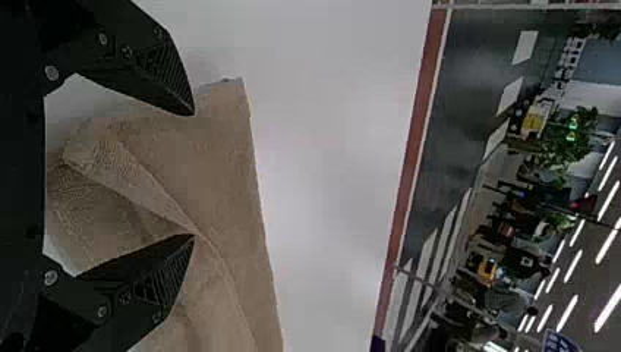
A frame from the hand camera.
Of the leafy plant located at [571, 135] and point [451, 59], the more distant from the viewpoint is the leafy plant located at [571, 135].
